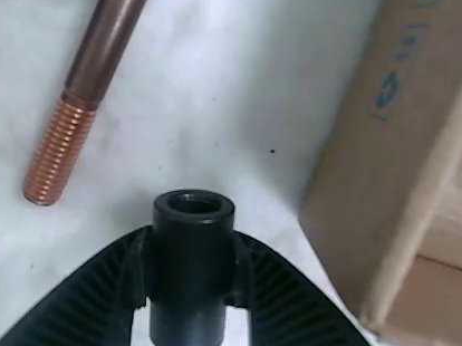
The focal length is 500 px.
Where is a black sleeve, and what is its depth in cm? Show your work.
Pixel: (186, 284)
Opposite edges: (133, 274), (251, 274)
Span in pixels = 251 - 133 = 118 px
Real span ~ 2.7 cm
Distance from the camera = focal length * real span / span in pixels = 500 * 2.7 / 118 = 11.4 cm
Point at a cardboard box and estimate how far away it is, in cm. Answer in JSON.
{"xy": [436, 101], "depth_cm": 8.2}
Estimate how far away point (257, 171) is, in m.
0.13
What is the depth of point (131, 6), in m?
0.11
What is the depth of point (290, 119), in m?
0.13
